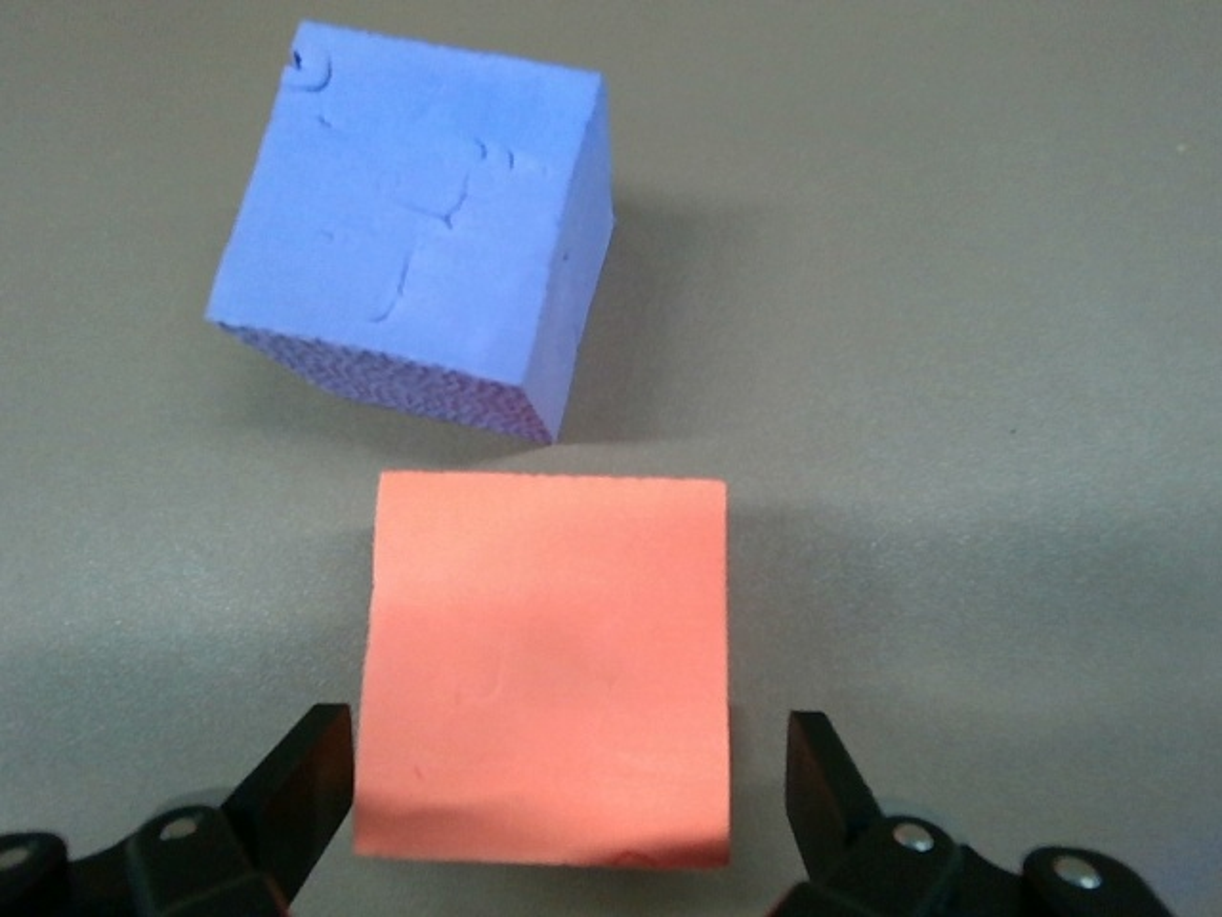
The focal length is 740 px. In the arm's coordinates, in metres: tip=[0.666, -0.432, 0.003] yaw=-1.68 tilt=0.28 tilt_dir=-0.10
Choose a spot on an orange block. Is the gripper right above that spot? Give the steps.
Orange block: pixel (548, 650)
Spot straight below the gripper: (570, 746)
Error right in the picture ~ 0.000 m
Error up in the picture ~ 0.023 m
Picture right, in the arm's axes = (cos(yaw), sin(yaw)) = (cos(-1.68), sin(-1.68)) = (-0.109, -0.994)
Picture up, in the arm's axes = (-sin(yaw), cos(yaw)) = (0.994, -0.109)
Move = error right * picture right + error up * picture up = 0.000 * (-0.109, -0.994) + 0.023 * (0.994, -0.109) = (0.023, -0.003) m
Goal = tip + move = (0.666, -0.432) + (0.023, -0.003) = (0.689, -0.435) m
Distance to move = sqrt(0.023**2 + (-0.003)**2) = 0.023 m
Lined up (within 0.02 m)? 0.023 >= 0.02, so no
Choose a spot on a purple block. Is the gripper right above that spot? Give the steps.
Purple block: pixel (411, 230)
Spot straight below the gripper: (570, 746)
Error right in the picture ~ -0.025 m
Error up in the picture ~ 0.097 m
Picture right, in the arm's axes = (cos(yaw), sin(yaw)) = (cos(-1.68), sin(-1.68)) = (-0.109, -0.994)
Picture up, in the arm's axes = (-sin(yaw), cos(yaw)) = (0.994, -0.109)
Move = error right * picture right + error up * picture up = -0.025 * (-0.109, -0.994) + 0.097 * (0.994, -0.109) = (0.099, 0.014) m
Goal = tip + move = (0.666, -0.432) + (0.099, 0.014) = (0.765, -0.418) m
Distance to move = sqrt(0.099**2 + 0.014**2) = 0.100 m
Lined up (within 0.02 m)? 0.100 >= 0.02, so no
